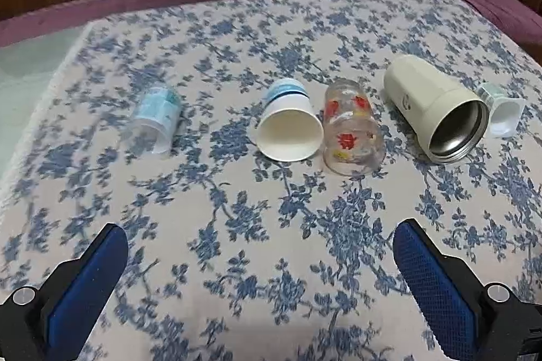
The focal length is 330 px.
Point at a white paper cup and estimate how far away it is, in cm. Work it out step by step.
Location: (289, 124)
Edge pixels: (279, 162), (303, 87)
Span in the image = √((303 − 279)² + (162 − 87)²) = 79 px
Physical span ≈ 8.9 cm
Distance from the camera = focal length × physical span ÷ span in the image = 330 × 8.9 ÷ 79 = 37.2 cm
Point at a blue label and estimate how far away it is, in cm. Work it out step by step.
Location: (155, 118)
Edge pixels: (143, 97), (179, 117)
Span in the image = √((179 − 143)² + (117 − 97)²) = 41 px
Physical span ≈ 4.8 cm
Distance from the camera = focal length × physical span ÷ span in the image = 330 × 4.8 ÷ 41 = 38.6 cm
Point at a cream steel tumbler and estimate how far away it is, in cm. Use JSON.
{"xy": [438, 107], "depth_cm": 31.4}
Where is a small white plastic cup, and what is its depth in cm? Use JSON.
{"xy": [503, 110], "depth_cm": 36.0}
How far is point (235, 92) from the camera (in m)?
0.463
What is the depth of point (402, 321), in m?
0.230
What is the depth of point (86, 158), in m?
0.378
